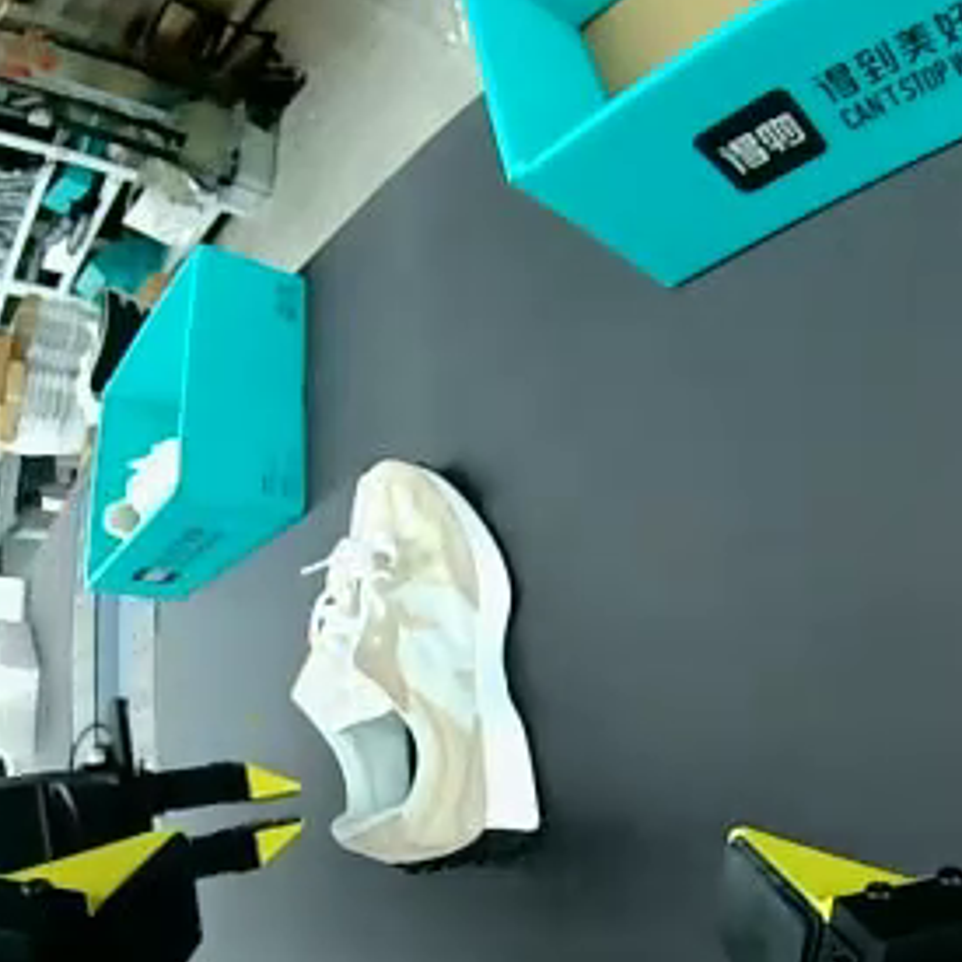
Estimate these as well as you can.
**If you nudge a selection box from the shoe to the shoebox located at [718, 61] on this image using arrow keys, do you press left or right?**
right

**First claim: the shoebox is closer to the camera than the shoe. Second claim: the shoe is closer to the camera than the shoebox. Which should be rejected, the first claim or the second claim?**
the second claim

**Sweeping a vertical line from the image's left edge toward its right, would it reach the shoebox before the shoe?**
no

**Ranked by vertical place in the image, with rank 1 nearest the top edge, which of the shoe or the shoebox has the lower-numbered rank?**
the shoebox

**To touch the shoe, would the camera have to travel farther than the shoebox is from it?**
yes

**Taking image rows numbered from the bottom, is the row of the shoebox minus the row of the shoe negative or positive?**
positive

